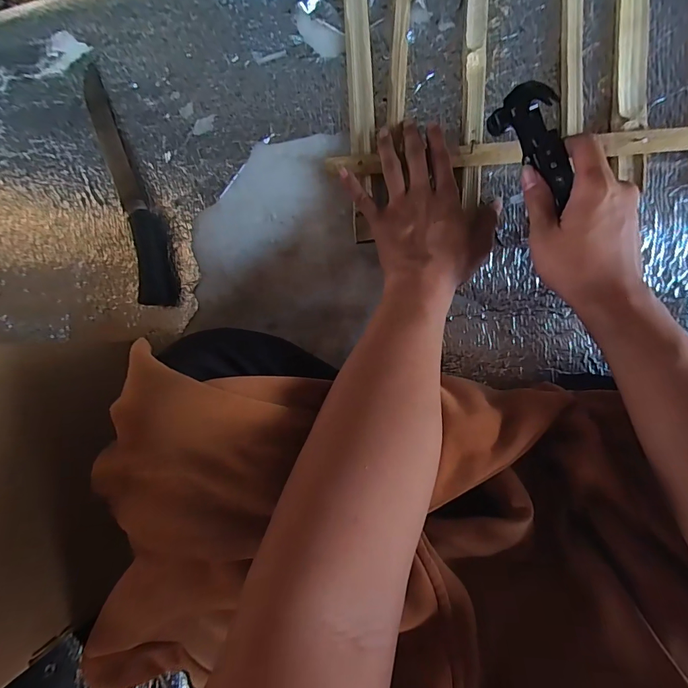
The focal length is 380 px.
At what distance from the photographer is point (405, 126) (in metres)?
0.386

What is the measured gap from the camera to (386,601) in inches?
7.45

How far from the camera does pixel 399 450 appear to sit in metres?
0.220

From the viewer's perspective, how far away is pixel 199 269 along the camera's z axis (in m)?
0.422

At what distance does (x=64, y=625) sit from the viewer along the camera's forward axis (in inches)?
12.88

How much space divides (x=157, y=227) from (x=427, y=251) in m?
0.308

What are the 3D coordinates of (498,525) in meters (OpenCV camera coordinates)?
(0.104, 0.123, 0.260)

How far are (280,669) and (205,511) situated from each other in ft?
0.353

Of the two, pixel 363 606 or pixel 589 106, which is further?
pixel 589 106

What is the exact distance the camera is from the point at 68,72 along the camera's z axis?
0.458 m

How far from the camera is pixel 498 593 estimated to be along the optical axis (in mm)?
270

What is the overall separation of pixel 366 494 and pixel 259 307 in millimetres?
290

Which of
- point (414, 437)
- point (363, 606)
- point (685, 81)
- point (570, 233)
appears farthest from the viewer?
point (685, 81)

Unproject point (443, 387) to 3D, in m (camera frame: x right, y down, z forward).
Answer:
(0.076, 0.033, 0.295)

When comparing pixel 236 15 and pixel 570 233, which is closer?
pixel 570 233

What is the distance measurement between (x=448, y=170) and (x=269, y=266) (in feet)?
0.671

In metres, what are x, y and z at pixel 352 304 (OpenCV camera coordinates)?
(0.009, -0.044, 0.423)

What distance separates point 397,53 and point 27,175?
0.454 m

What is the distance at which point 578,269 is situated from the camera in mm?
283

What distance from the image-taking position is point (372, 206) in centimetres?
36.9

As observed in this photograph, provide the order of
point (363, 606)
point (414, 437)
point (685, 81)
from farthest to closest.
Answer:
point (685, 81)
point (414, 437)
point (363, 606)

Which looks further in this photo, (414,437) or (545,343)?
(545,343)

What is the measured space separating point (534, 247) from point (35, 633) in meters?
0.506
